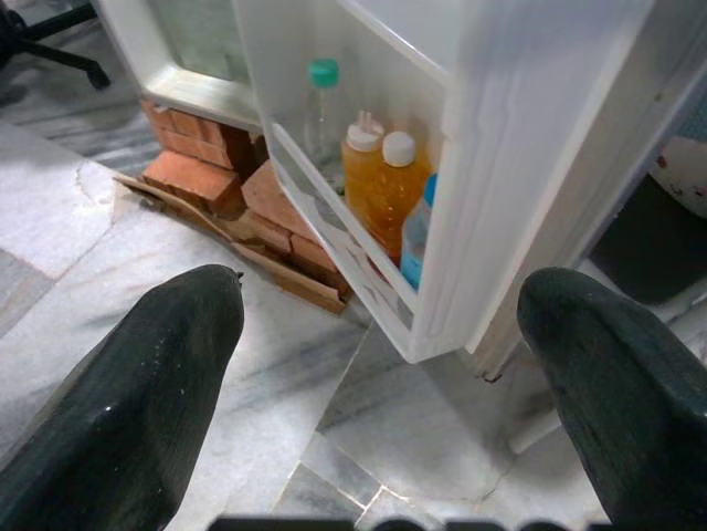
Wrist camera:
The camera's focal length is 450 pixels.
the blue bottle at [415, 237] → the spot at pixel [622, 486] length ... 0.327 m
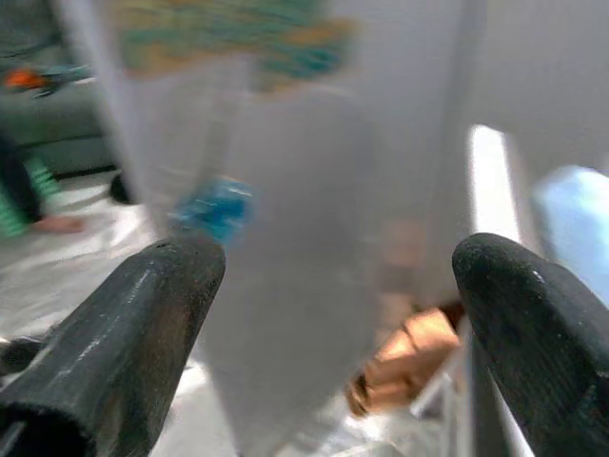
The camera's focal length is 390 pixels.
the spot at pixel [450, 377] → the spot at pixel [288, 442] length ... 0.388 m
